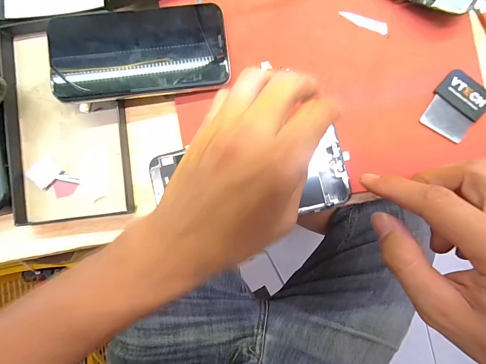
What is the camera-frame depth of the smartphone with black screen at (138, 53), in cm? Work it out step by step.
Opposite edges: (49, 61), (227, 45)
True size across the line of sight ≈ 14.3 cm
Apparent size = √((227 - 49)² + (61 - 45)²) = 179 px
Focal length ≈ 260 px
Depth = focal length × true size / apparent size = 260 × 14.3 / 179 = 20.8 cm
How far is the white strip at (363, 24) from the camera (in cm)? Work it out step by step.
Opposite edges: (339, 14), (388, 30)
True size across the line of sight ≈ 4.2 cm
Apparent size = √((388 - 339)² + (30 - 14)²) = 52 px
Depth = focal length × true size / apparent size = 260 × 4.2 / 52 = 21.0 cm
